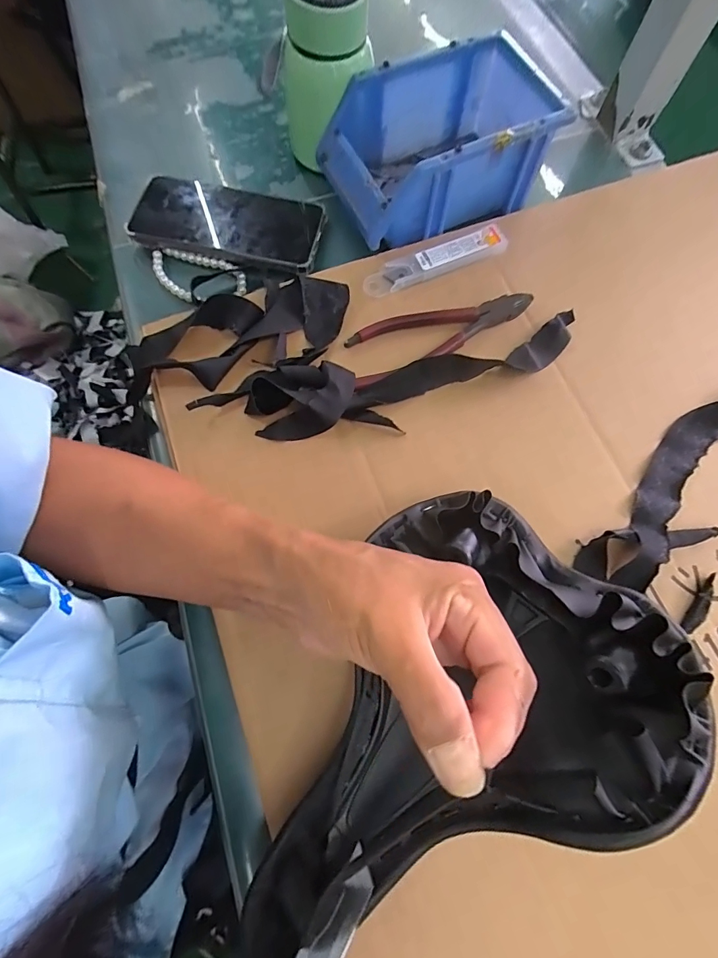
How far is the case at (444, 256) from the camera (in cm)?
34.4
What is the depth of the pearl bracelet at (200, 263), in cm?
35.0
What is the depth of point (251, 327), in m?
0.309
